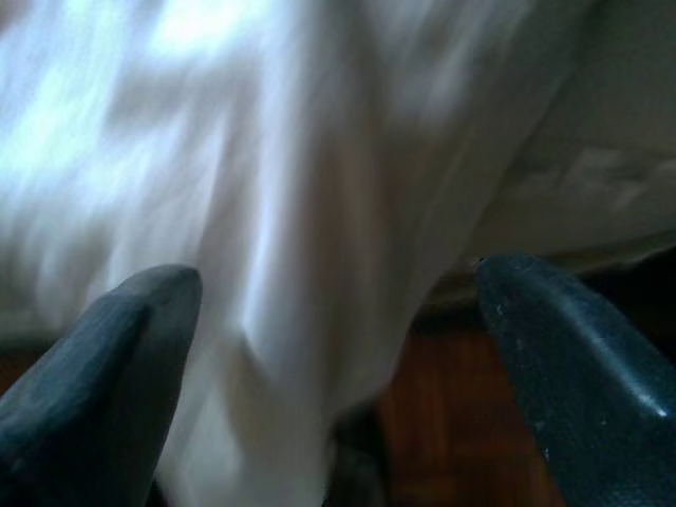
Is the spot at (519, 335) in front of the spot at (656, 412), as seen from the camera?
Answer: no
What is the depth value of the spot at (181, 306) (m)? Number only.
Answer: 0.088
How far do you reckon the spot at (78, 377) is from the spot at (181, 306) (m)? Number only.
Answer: 0.031
